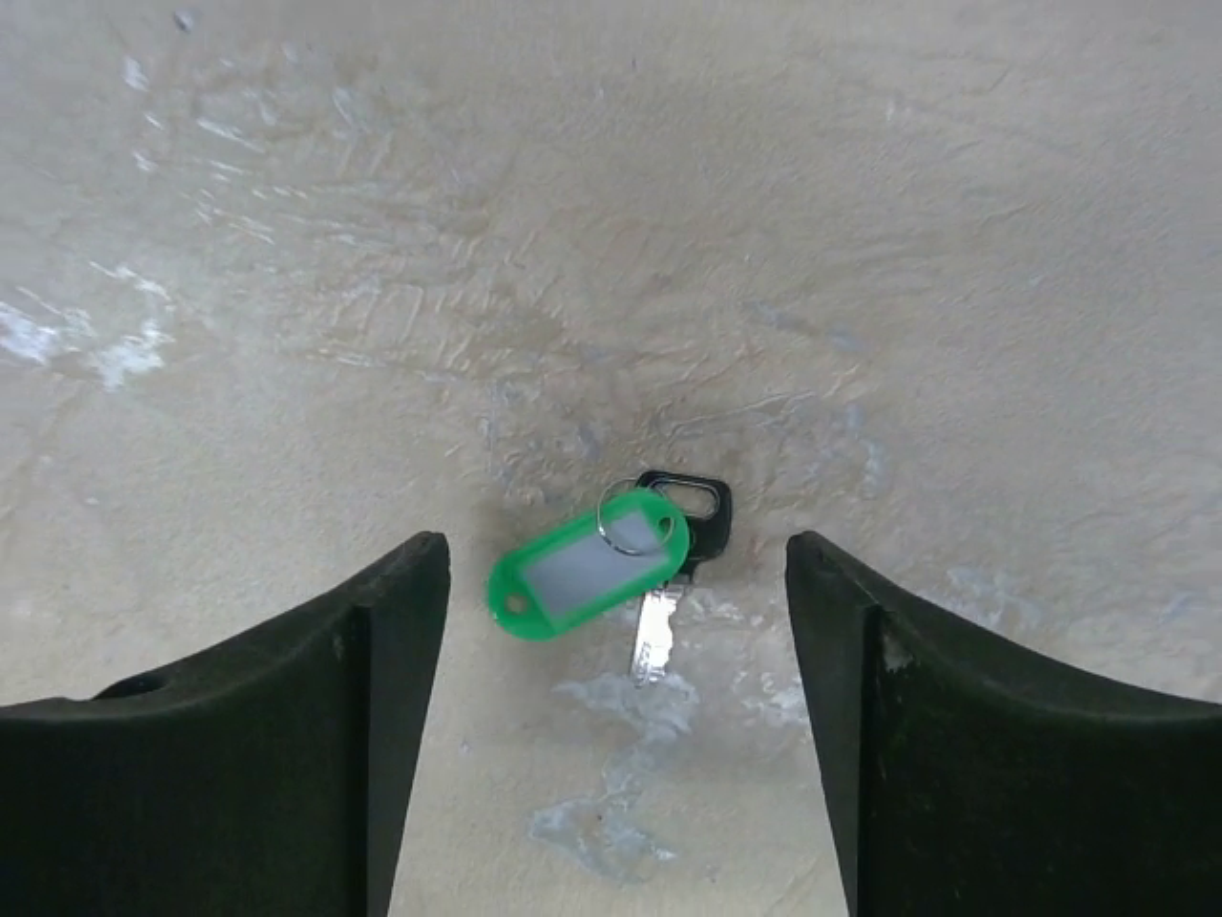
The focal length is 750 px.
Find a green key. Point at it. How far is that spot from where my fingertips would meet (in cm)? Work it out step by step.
Where the fingertips would meet: at (617, 548), depth ~ 15.0 cm
Green key: at (554, 583), depth ~ 16.6 cm
Ahead = object depth - fingertip depth = 16.6 - 15.0 = 1.6 cm
Right of the fingertips ~ -1.4 cm
Down from the fingertips ~ 0.9 cm
Total distance = sqrt(ahead**2 + right**2 + down**2) = sqrt(1.6**2 + (-1.4)**2 + 0.9**2) = 2.3 cm
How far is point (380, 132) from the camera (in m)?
0.15
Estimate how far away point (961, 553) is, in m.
0.17
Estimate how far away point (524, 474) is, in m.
0.17
